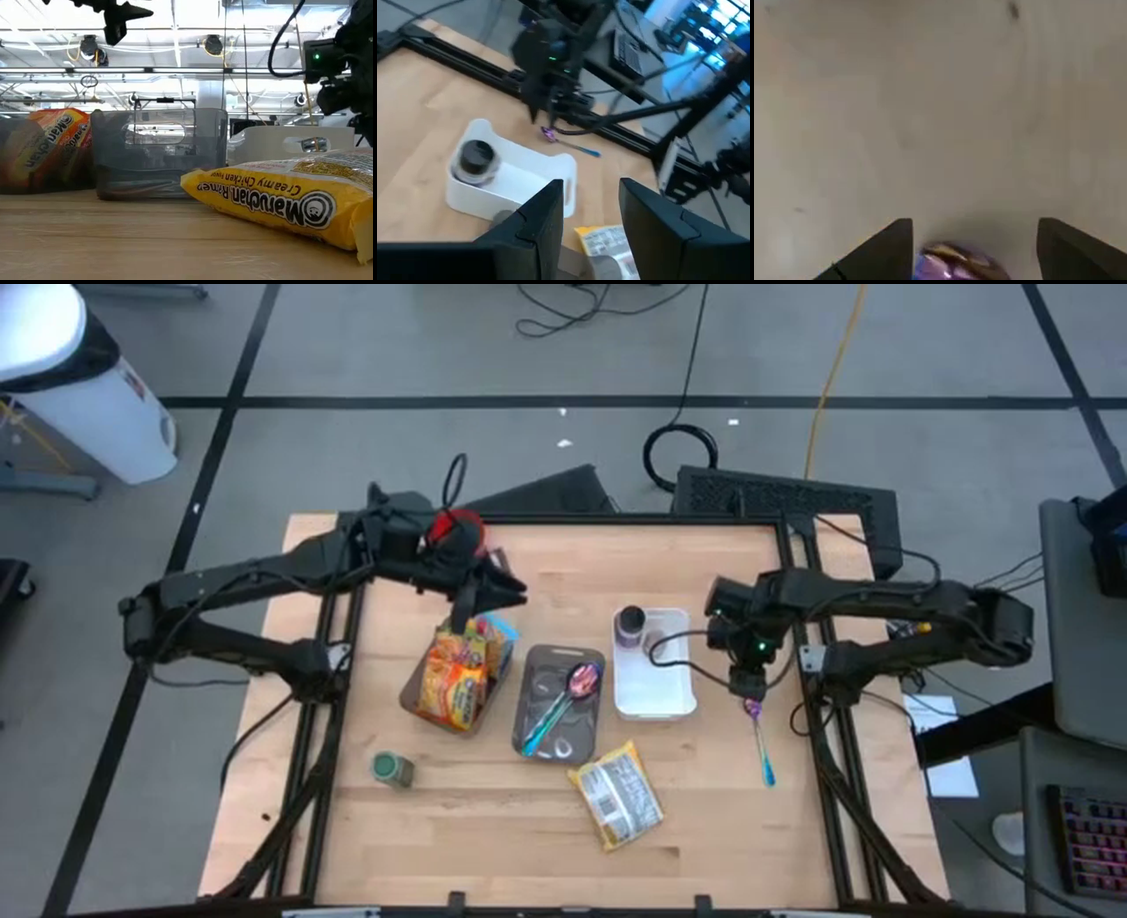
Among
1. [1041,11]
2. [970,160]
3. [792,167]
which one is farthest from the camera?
[792,167]

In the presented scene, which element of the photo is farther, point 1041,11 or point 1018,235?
point 1018,235

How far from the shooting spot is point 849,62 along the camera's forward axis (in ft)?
0.540

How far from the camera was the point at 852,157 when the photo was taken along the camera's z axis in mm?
175

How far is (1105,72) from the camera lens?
0.446ft

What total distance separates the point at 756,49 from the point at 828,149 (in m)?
0.055

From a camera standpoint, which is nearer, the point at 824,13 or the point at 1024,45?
the point at 1024,45

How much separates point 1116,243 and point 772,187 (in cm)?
15.9

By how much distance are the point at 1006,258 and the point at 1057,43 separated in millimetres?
88

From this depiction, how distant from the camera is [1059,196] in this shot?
0.494ft

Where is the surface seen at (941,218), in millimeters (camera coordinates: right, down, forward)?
(0, 34, 168)

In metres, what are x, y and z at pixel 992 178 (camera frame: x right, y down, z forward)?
(0.021, 0.016, 0.157)

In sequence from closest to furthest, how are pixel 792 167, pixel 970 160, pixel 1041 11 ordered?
pixel 1041 11 < pixel 970 160 < pixel 792 167

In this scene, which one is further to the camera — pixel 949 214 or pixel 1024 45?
pixel 949 214

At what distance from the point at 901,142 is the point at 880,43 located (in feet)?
0.134

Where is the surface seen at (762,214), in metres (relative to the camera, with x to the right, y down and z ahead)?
(-0.093, 0.039, 0.200)

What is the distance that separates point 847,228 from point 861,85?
0.069m

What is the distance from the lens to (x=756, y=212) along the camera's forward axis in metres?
0.201

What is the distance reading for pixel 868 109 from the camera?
0.167m

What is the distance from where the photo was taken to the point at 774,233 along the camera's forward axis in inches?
7.90

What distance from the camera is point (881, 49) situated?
0.521 feet

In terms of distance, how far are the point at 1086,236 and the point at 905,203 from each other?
0.316 ft

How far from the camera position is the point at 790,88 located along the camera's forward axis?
0.578 feet
